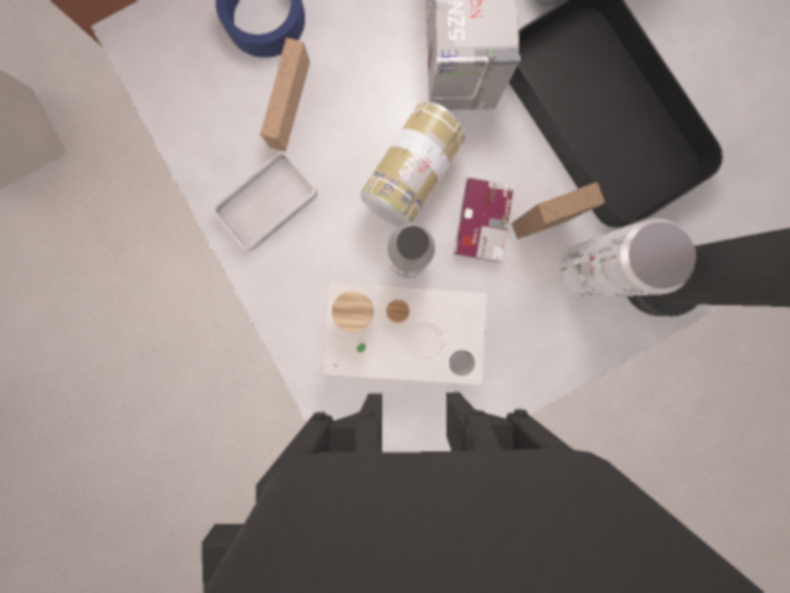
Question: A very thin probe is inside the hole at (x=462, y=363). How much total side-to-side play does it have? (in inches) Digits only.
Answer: 1

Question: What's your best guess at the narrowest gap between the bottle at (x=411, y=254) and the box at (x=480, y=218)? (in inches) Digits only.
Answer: 1

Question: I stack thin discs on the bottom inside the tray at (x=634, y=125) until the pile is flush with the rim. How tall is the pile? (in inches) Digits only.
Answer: 1

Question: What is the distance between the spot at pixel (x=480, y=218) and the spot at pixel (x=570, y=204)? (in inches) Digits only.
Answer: 4

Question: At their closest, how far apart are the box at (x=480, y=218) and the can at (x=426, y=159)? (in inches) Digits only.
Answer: 1

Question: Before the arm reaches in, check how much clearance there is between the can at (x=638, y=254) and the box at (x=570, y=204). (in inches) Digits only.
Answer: 1

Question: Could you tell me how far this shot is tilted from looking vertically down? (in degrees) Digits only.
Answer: 2

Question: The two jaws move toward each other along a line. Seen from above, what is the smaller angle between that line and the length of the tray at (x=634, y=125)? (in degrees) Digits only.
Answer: 58

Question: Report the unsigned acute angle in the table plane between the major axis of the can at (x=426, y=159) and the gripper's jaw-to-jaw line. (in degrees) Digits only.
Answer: 57

